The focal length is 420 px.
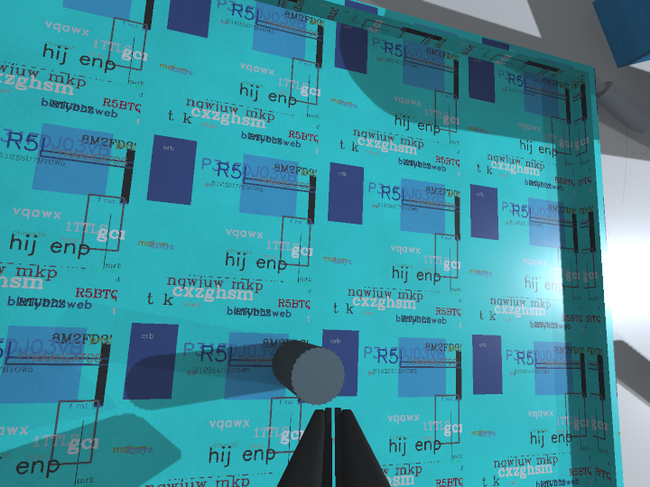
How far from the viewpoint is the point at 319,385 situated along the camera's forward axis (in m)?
0.123

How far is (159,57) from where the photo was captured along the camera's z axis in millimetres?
154

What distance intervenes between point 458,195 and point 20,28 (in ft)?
0.573

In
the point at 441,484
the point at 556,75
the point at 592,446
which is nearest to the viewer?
the point at 441,484

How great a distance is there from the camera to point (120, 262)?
0.140m

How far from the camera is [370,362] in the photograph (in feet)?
0.530

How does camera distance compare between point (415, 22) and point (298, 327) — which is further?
point (415, 22)

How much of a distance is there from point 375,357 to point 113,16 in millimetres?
158

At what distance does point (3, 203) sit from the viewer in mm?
133

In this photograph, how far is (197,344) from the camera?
5.66 inches

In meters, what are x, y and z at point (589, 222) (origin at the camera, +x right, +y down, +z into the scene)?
(0.125, -0.010, 0.200)

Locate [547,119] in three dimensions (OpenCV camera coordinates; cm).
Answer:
(11.0, -6.1, 20.8)

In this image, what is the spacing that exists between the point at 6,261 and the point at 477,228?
0.175 meters

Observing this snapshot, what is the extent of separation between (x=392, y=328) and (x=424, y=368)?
2.1cm

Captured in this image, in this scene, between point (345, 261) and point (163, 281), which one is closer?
point (163, 281)

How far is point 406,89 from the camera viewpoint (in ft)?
0.608

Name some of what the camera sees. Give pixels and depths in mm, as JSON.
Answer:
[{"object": "cap", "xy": [309, 372], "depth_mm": 123}, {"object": "tray", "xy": [296, 225], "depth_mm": 161}]

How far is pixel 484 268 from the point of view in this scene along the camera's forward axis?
7.24 inches
